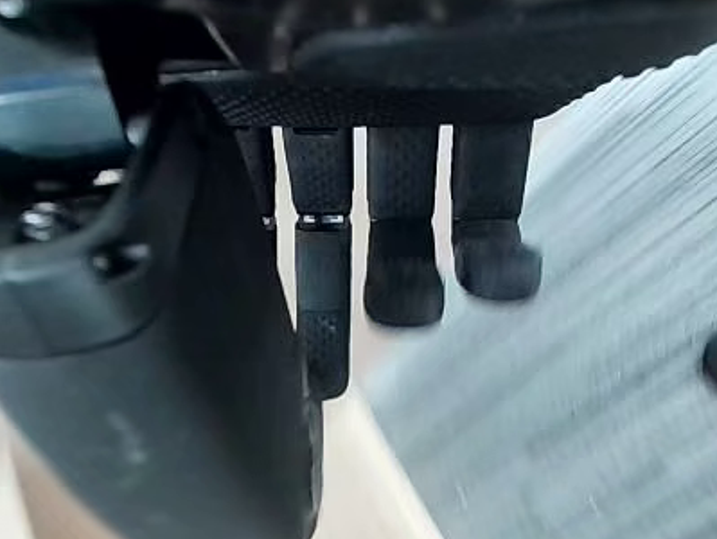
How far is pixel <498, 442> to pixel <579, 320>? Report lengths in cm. 17.0 cm
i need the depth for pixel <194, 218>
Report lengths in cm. 5.5 cm
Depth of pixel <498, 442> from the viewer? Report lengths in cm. 62.4 cm
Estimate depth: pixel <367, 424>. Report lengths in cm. 68.8 cm
